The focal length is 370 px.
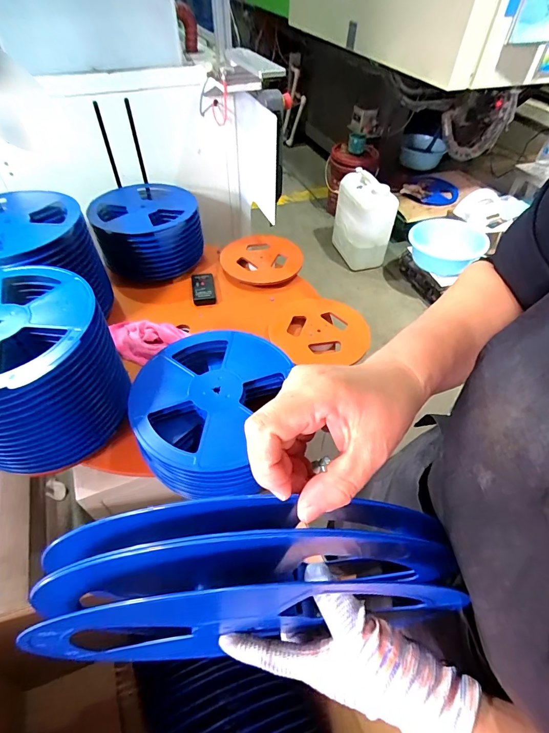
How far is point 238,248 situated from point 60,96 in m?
0.640

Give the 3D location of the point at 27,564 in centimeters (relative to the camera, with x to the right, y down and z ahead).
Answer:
(-71.4, 57.0, 107.6)

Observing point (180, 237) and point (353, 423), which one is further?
point (180, 237)

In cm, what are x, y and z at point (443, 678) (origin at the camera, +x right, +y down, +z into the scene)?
(11.7, 21.5, 25.7)

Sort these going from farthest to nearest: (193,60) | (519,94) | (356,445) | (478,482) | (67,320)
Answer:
(519,94) → (193,60) → (67,320) → (478,482) → (356,445)

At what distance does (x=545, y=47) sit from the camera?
141.0 centimetres

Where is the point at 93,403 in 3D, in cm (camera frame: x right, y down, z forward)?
(-35.2, 7.1, 72.7)

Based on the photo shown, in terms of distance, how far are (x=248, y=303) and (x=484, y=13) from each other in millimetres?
1308

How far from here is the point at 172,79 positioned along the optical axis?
1.055 meters

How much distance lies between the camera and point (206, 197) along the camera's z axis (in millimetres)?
1361

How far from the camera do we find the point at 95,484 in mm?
835

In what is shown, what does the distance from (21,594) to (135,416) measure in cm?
79.6

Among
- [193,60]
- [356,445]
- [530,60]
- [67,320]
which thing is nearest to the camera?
[356,445]

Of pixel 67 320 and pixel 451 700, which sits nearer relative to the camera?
pixel 451 700

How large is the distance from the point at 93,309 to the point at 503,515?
2.176 feet

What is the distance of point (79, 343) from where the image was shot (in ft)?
2.055

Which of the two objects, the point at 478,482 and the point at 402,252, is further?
the point at 402,252

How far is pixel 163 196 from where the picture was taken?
116.9 centimetres

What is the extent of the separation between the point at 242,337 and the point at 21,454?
1.517 ft

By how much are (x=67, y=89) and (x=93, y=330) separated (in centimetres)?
83.1

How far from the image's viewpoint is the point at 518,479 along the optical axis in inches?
8.16

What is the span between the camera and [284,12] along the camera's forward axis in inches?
84.07

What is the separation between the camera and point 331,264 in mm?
1988
